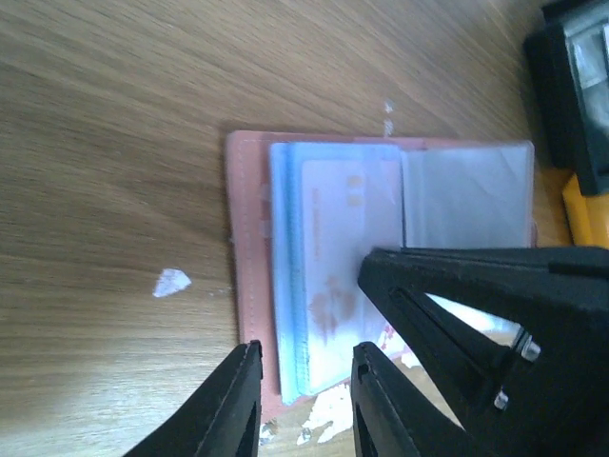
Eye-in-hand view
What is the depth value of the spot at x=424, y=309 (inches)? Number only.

5.6

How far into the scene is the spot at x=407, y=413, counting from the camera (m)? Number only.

0.060

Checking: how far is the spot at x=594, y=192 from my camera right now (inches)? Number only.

9.8

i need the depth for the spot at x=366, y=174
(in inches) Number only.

6.0

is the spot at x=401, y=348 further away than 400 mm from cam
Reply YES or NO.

NO.

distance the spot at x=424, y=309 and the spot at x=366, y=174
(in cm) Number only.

5.8

